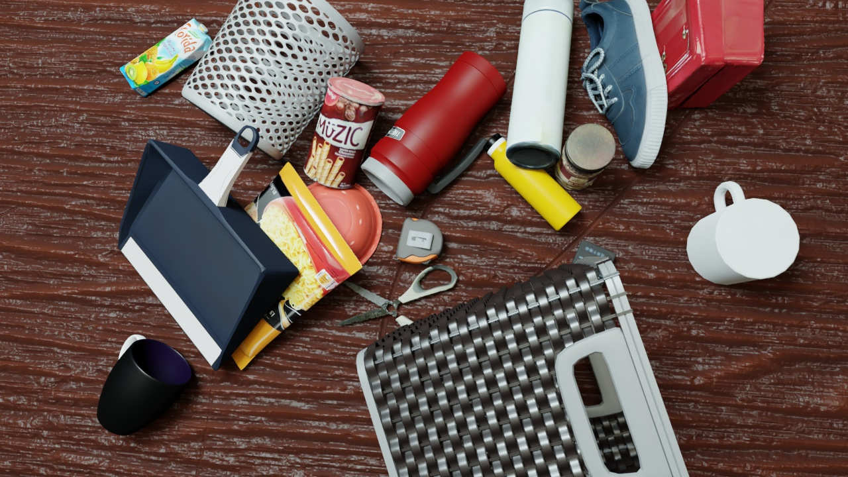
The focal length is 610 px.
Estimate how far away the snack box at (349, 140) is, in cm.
75.8
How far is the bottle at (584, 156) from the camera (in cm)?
74.4
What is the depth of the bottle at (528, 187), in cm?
77.6
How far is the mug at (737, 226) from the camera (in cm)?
72.7
